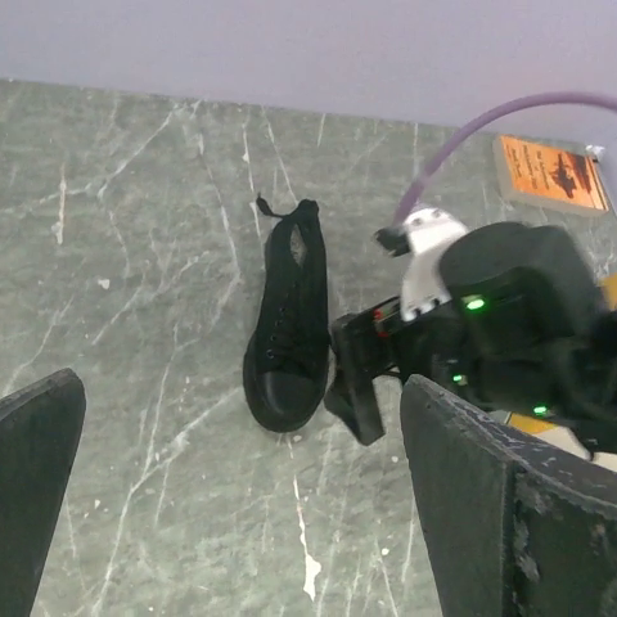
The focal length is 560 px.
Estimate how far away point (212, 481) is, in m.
0.537
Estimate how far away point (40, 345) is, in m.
0.543
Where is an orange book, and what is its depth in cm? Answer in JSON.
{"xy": [550, 179], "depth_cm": 83.3}
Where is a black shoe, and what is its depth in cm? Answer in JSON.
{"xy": [286, 363], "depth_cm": 55.9}
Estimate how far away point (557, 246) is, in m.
0.279
